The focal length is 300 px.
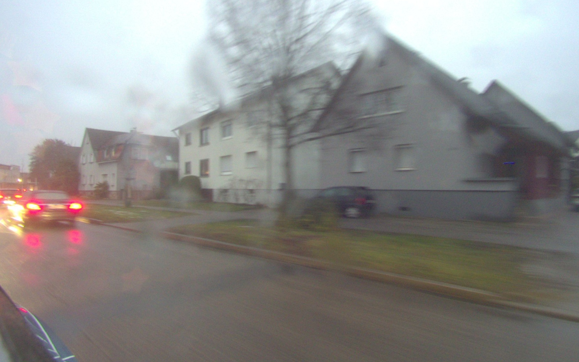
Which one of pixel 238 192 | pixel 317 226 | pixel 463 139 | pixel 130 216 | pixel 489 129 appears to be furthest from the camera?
pixel 238 192

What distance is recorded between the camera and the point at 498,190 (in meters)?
11.9

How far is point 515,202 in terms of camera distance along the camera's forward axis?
38.0 feet

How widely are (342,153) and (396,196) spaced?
11.8 feet

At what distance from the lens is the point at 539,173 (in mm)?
14366

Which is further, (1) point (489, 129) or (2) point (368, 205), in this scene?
(1) point (489, 129)

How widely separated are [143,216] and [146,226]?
10.1ft

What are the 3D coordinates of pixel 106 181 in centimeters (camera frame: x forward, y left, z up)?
(3777, 2306, -9)

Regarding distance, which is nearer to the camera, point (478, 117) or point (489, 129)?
point (478, 117)

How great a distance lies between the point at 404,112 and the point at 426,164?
8.63 ft

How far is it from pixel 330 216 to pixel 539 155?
12296 millimetres

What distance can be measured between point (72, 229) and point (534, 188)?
1948 cm

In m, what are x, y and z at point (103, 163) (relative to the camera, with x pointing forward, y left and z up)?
(37.56, 23.27, 2.14)

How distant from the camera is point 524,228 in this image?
10.1 m

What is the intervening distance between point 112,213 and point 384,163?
13.8 metres

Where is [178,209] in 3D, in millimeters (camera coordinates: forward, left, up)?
(19680, 7229, -1813)

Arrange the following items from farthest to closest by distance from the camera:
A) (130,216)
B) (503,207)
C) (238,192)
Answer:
(238,192) > (130,216) > (503,207)

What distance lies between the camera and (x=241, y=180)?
21972mm

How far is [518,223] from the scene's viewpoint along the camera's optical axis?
37.3 ft

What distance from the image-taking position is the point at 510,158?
15817 millimetres

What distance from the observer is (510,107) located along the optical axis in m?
24.7

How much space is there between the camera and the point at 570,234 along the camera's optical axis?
8676 millimetres

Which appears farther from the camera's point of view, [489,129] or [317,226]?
[489,129]
